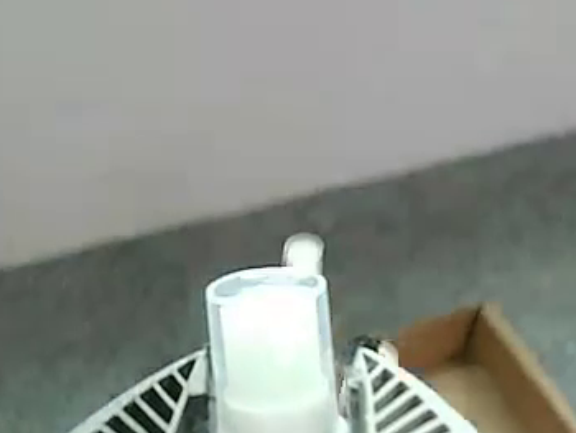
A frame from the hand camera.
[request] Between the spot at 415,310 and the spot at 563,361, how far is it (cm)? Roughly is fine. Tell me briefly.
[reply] approx 9 cm
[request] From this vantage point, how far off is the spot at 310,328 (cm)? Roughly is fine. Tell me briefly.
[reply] 12 cm from the camera.
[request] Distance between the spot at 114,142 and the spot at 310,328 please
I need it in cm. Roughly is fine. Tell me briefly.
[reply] Roughly 41 cm.
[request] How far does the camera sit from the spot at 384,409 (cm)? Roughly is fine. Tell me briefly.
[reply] That's 11 cm.
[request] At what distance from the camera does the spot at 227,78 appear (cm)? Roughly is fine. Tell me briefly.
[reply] 49 cm, roughly.
